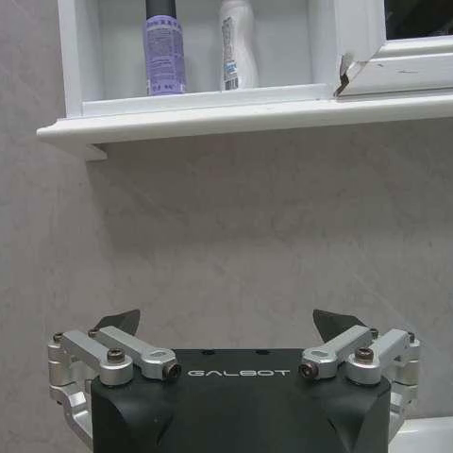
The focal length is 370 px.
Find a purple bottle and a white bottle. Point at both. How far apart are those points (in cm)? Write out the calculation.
Purple bottle: pixel (163, 41), depth ≈ 40.1 cm
White bottle: pixel (237, 18), depth ≈ 42.5 cm
Offset across the image ≈ 9.1 cm
Depth offset = 42.5 - 40.1 = 2.4 cm
Straight-line distance = √(offset across the image² + depth offset²) = √(9.1² + 2.4²) = 9.4 cm
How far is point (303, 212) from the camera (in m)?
0.48
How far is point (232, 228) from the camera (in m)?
0.48
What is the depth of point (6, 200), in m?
0.49
